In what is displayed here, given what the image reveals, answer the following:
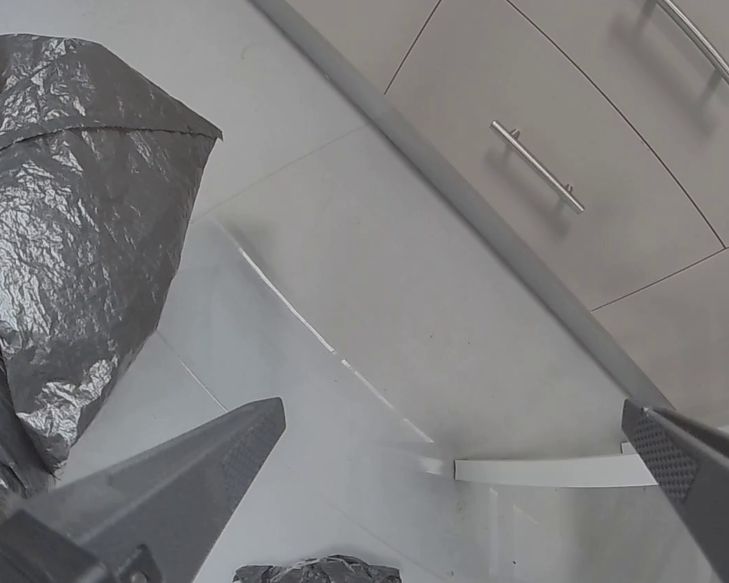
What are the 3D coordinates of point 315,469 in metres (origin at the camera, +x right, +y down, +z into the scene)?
(-0.061, 0.200, 0.397)

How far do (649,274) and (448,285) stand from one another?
0.29m

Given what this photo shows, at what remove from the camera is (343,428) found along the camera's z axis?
16.66 inches

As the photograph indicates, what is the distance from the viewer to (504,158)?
40.8 centimetres

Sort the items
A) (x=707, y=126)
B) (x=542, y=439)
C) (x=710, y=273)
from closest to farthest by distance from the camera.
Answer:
(x=707, y=126) → (x=710, y=273) → (x=542, y=439)

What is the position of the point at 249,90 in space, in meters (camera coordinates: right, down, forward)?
(-0.203, -0.318, 0.527)

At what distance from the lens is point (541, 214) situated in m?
0.43

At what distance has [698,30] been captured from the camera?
0.528ft

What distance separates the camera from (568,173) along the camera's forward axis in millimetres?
363

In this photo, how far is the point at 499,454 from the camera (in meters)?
0.47

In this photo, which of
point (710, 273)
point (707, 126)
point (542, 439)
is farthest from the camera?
point (542, 439)

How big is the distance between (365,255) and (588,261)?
0.31m

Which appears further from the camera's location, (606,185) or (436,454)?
(436,454)

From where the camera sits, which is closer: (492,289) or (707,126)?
(707,126)

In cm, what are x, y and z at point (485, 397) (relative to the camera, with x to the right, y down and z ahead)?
(17.1, 15.9, 49.7)

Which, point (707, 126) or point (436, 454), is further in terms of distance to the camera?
point (436, 454)

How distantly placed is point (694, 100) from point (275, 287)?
0.51 m

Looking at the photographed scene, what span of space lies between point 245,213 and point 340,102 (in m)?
0.28

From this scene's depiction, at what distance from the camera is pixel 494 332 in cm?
54.1

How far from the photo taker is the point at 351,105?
1.951 ft

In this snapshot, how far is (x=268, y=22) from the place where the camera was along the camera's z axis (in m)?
0.59

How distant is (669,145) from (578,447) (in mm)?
497

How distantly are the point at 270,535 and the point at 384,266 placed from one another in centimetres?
36.4
